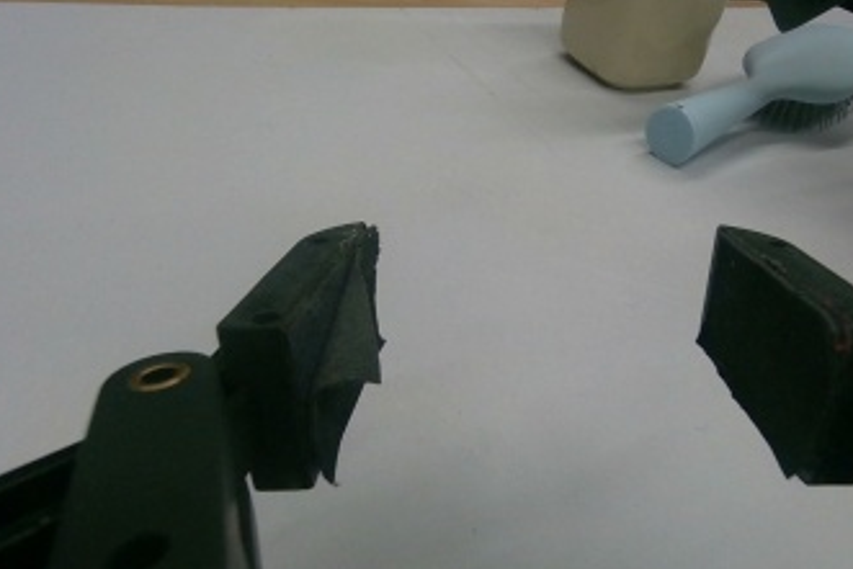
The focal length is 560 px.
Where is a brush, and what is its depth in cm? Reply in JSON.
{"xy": [810, 65], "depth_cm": 33.7}
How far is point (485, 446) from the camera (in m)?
0.156
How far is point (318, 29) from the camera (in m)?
0.364
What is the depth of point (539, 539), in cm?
13.9
